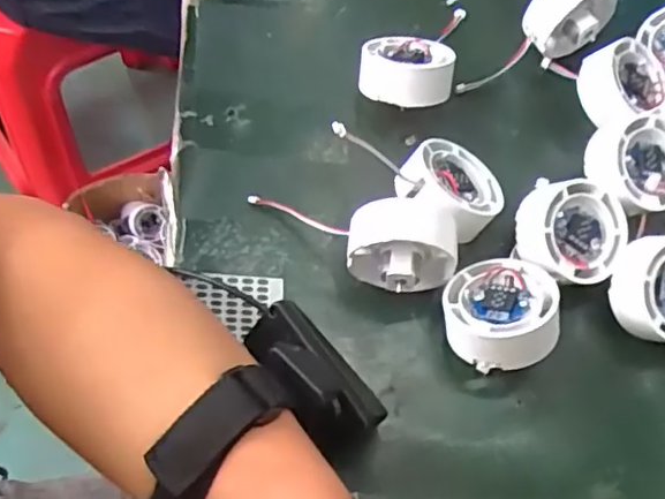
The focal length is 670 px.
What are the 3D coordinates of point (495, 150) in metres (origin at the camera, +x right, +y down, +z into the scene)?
(0.100, -0.061, 0.419)

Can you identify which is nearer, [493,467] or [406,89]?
[493,467]

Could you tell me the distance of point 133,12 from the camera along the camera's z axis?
77.8 cm

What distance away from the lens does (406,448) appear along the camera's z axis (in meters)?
0.32

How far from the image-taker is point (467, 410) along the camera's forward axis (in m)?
0.33

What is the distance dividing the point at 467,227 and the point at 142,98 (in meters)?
1.31

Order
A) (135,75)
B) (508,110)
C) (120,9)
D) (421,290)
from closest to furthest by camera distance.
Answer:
(421,290), (508,110), (120,9), (135,75)

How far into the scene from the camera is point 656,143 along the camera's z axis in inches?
15.15

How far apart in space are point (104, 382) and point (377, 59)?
24.3cm

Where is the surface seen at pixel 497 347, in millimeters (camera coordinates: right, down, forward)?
(77, 46, 314)

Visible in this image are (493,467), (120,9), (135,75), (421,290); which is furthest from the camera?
(135,75)

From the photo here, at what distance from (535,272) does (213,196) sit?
0.18 metres

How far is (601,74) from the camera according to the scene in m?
0.41

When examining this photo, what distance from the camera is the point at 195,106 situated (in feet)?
1.33

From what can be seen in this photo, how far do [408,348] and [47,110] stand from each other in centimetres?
77.7

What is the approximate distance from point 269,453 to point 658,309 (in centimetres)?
21.3

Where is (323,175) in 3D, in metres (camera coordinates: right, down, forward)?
(-0.005, -0.042, 0.389)

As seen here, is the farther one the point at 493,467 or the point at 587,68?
the point at 587,68

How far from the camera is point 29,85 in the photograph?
0.91 m

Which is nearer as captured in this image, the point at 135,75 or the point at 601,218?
the point at 601,218

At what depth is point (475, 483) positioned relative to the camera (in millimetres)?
311

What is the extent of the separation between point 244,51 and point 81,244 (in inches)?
8.39

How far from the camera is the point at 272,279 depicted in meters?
0.36
